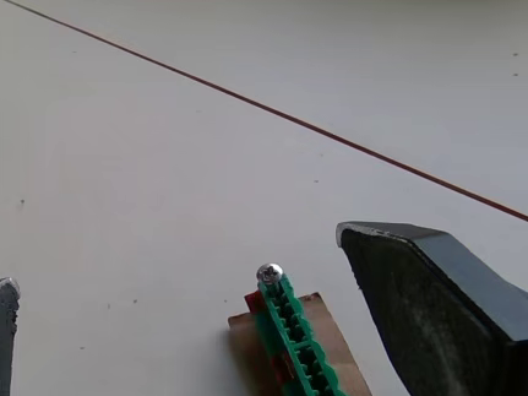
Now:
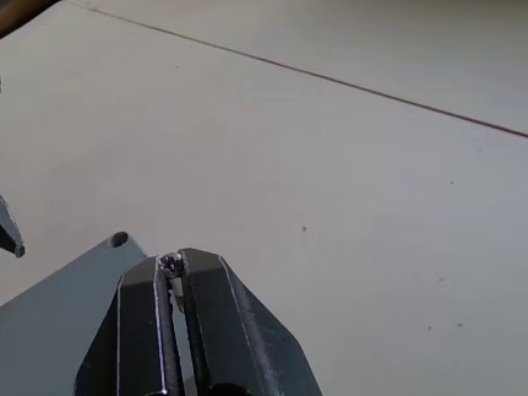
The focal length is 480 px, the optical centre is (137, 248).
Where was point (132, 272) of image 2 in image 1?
on the gripper
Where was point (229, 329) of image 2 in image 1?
on the gripper
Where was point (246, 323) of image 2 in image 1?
on the gripper
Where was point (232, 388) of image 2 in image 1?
on the gripper
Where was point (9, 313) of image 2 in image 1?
out of view
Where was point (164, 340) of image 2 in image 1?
on the gripper
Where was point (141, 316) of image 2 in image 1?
on the gripper
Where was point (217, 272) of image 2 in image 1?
on the gripper
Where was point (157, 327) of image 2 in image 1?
on the gripper
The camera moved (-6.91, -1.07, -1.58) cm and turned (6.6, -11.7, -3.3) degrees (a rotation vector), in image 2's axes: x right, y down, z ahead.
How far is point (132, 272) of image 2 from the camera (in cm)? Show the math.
In image 1: it moves with the camera, so can't triangulate
Depth ≈ 8.9 cm
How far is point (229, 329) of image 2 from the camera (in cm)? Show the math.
In image 1: it moves with the camera, so can't triangulate
Depth ≈ 6.9 cm
